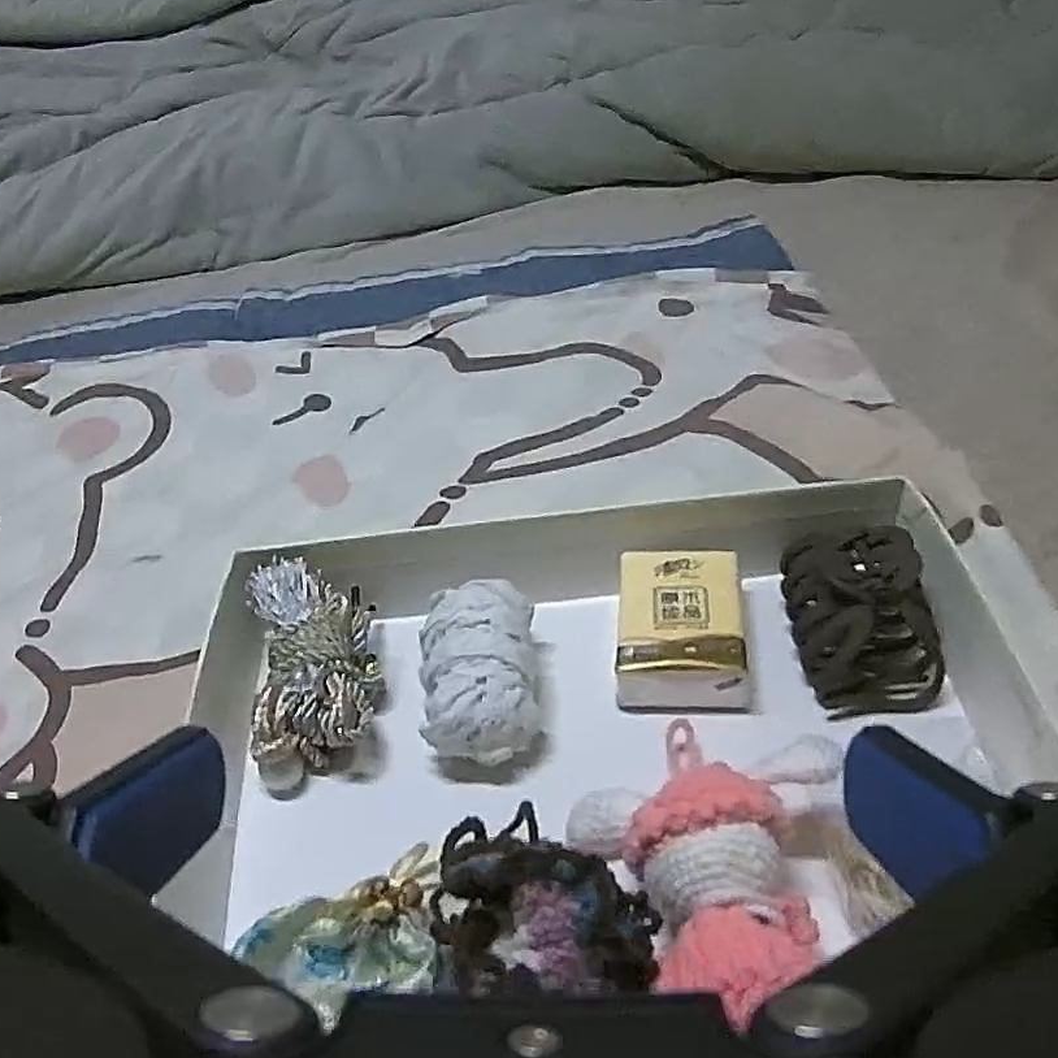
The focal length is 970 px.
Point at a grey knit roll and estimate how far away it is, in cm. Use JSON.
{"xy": [484, 680], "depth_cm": 36.8}
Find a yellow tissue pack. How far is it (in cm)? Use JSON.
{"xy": [681, 631], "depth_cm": 39.7}
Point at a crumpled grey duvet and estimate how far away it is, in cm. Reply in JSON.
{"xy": [393, 89], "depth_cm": 80.5}
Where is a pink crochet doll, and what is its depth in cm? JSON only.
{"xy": [718, 862], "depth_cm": 28.8}
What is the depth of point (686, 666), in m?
0.39
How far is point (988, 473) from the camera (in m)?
0.53
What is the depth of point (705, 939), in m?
0.27
